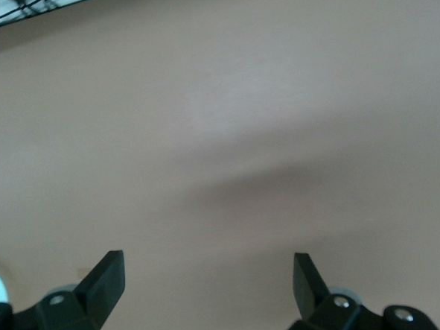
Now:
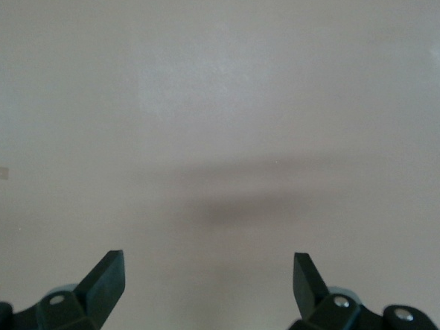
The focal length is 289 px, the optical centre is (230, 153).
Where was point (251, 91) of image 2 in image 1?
[332, 148]
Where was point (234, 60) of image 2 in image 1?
[307, 119]
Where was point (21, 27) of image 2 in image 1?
[83, 128]
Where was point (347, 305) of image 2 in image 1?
on the gripper
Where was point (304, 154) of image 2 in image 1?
[403, 205]
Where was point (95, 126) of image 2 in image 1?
[171, 213]
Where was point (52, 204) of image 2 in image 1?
[141, 297]
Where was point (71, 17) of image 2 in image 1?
[130, 107]
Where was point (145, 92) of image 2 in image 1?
[217, 170]
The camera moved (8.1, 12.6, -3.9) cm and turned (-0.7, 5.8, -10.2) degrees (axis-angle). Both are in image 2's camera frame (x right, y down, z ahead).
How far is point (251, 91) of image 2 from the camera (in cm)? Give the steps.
Same point in image 1: (332, 148)
Lens distortion: small
With the camera's turn undone = (332, 148) rotated by (0.7, -5.8, 10.2) degrees = (300, 160)
Disparity in y = 160 - 91 = 69 px
Pixels from centre = 160 - 153 = 7 px
Depth = (focal length · move down - pixels from centre · move ahead) / disparity = (289 · 12.6 - 7 · (-3.9)) / 69 = (3641.4 - (-27.3)) / 69 = 3668.7 / 69 = 53.2 cm
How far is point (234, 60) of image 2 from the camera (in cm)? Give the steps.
Same point in image 1: (307, 119)
Lens distortion: small
With the camera's turn undone = (307, 119) rotated by (0.7, -5.8, 10.2) degrees = (282, 128)
Disparity in y = 128 - 60 = 68 px
Pixels from centre = 128 - 153 = -25 px
Depth = (focal length · move down - pixels from centre · move ahead) / disparity = (289 · 12.6 - (-25) · (-3.9)) / 68 = (3641.4 - 97.5) / 68 = 3543.9 / 68 = 52.1 cm
